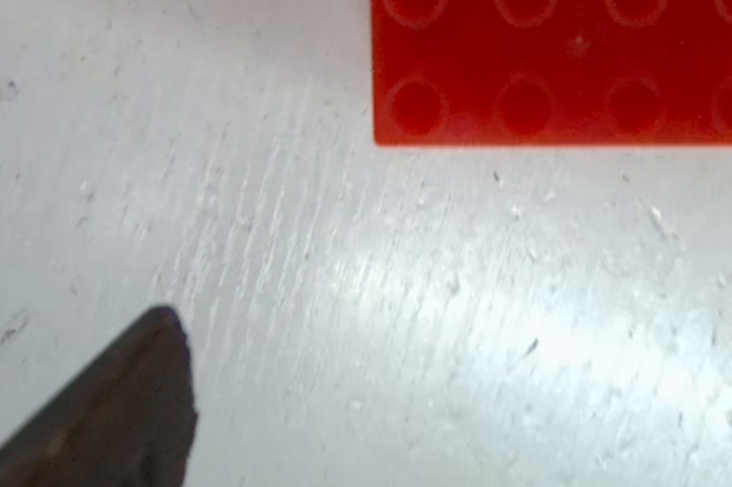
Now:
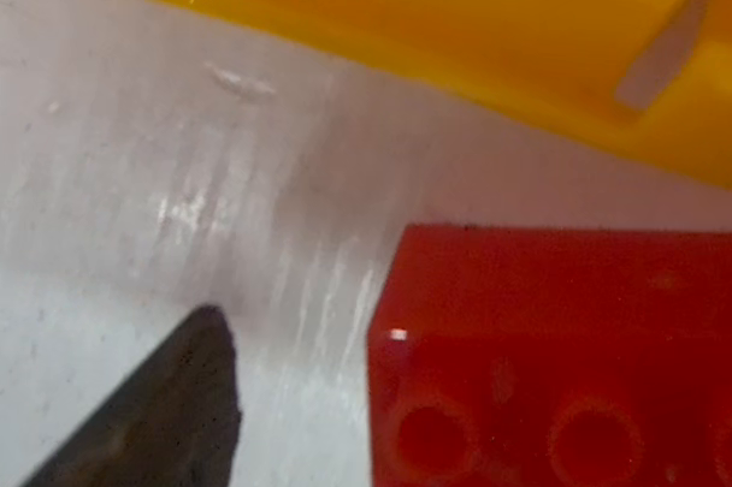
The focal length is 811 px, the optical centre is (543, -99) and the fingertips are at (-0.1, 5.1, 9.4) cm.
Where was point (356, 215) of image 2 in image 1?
out of view
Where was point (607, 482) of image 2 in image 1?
[534, 20]
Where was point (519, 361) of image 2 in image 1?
out of view
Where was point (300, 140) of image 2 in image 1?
out of view
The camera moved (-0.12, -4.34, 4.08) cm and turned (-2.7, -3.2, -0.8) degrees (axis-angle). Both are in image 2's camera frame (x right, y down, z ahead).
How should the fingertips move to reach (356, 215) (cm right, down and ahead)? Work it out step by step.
In image 1: out of view, so can't triangulate
Depth by eye ≈ 10.2 cm
Right of the camera ≈ -2.4 cm
Down from the camera ≈ 3.7 cm
Offset = (right, down, depth) − fingertips = (-2.4, 3.7, 10.2) − (-0.1, 5.1, 9.4) = (-2.3, -1.4, 0.8) cm
Between the fingers? maybe
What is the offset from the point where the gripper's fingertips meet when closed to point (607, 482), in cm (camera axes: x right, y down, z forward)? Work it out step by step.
In image 1: (534, 20)
Lens distortion: small
Corrected for the turn = (534, 20) rotated by (2.7, 3.2, 0.8) degrees = (578, -19)
Disparity in y = -19 − 482 = -501 px
Pixels from centre = -19 − (-99) = 80 px
Depth = (focal length × move down − pixels from centre × move ahead) / disparity = (811 × (-4.34) − 80 × 4.08) / (-501) = (-3519.74 − 326.4) / (-501) = -3846.14 / (-501) = 7.7 cm
Right of the camera ≈ 0.6 cm
Down from the camera ≈ 5.2 cm
Offset = (right, down, depth) − fingertips = (0.6, 5.2, 7.7) − (-0.1, 5.1, 9.4) = (0.7, 0.1, -1.7) cm
Between the fingers? yes
